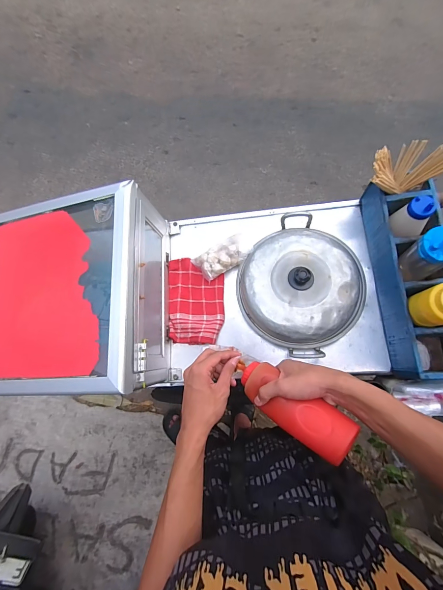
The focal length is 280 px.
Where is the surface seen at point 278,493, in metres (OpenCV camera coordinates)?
(0.084, 0.293, 0.415)

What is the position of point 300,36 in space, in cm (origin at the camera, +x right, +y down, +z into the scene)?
(53.8, -176.7, 191.1)

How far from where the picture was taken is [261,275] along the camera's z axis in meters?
0.612

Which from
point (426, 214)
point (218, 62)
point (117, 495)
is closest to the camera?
point (426, 214)

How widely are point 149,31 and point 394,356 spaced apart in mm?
2354

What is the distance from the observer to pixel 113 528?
1237 millimetres

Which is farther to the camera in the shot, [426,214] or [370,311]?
[370,311]

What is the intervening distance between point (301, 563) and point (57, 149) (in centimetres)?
207.5

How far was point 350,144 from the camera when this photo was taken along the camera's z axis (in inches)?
67.12

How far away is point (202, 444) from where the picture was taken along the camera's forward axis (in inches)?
16.07

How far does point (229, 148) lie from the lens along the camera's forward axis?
1696 millimetres

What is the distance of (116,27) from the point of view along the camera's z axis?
70.25 inches

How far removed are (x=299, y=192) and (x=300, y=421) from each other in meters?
1.534

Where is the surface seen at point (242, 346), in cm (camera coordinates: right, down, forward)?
(4.9, 11.9, 65.2)

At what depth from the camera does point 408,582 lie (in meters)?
0.233

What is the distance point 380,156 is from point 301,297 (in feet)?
0.980

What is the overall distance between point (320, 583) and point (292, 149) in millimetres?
1914

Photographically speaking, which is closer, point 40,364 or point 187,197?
point 40,364

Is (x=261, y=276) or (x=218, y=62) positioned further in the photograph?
(x=218, y=62)

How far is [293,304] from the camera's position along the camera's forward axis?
1.904 ft

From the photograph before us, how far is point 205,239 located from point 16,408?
1384 millimetres

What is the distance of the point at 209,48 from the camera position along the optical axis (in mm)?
1818

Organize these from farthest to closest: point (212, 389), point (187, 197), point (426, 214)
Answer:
point (187, 197) → point (426, 214) → point (212, 389)
